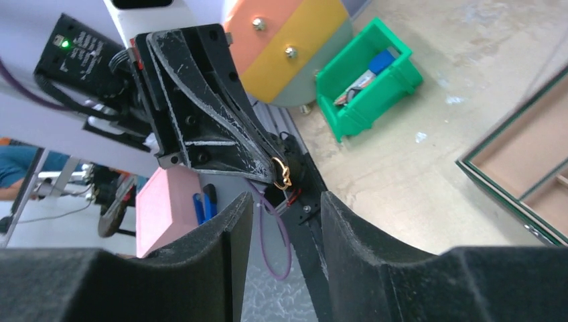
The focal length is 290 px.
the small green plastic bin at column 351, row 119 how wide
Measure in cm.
17.6 cm

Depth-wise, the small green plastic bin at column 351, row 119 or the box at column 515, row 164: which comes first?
the box

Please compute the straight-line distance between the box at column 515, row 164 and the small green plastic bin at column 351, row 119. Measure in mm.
230 mm

